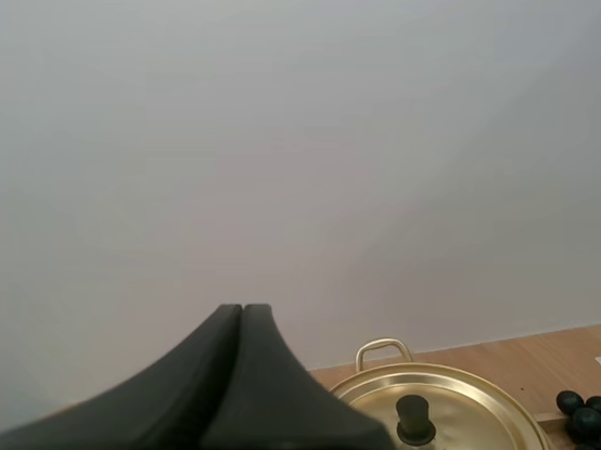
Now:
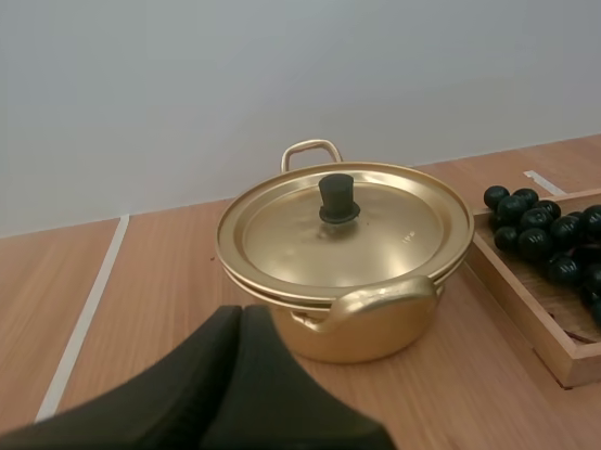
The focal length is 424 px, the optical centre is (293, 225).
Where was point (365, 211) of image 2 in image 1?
[440, 433]
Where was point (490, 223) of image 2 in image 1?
[567, 428]
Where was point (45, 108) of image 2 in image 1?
[149, 295]
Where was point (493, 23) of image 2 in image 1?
[545, 219]
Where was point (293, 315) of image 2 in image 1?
out of view
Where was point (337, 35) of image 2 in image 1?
[402, 234]
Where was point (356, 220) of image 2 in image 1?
[433, 444]
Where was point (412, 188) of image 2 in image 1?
[483, 400]
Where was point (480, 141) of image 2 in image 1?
[544, 320]
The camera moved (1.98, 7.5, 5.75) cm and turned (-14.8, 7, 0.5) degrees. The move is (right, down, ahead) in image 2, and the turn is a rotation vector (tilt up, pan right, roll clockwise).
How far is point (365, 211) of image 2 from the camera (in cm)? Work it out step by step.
In image 1: (440, 433)
Lens distortion: small
With the camera's turn undone = (440, 433) rotated by (14.8, -7, -0.5) degrees = (375, 305)
Shift in y = 305 − 211 = 94 px
Pixels from centre = 305 − 225 = 80 px
Depth = (focal length × move down − pixels from centre × move ahead) / shift = (424 × 7.5 − 80 × 5.75) / 94 = (3180 − 460) / 94 = 2720 / 94 = 28.9 cm
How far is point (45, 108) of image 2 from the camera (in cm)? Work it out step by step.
In image 1: (149, 295)
Lens distortion: small
With the camera's turn undone = (149, 295) rotated by (14.8, -7, -0.5) degrees = (90, 187)
Shift in y = 187 − 108 = 79 px
Pixels from centre = 187 − 225 = -38 px
Depth = (focal length × move down − pixels from centre × move ahead) / shift = (424 × 7.5 − (-38) × 5.75) / 79 = (3180 − (-218.5)) / 79 = 3398.5 / 79 = 43.0 cm
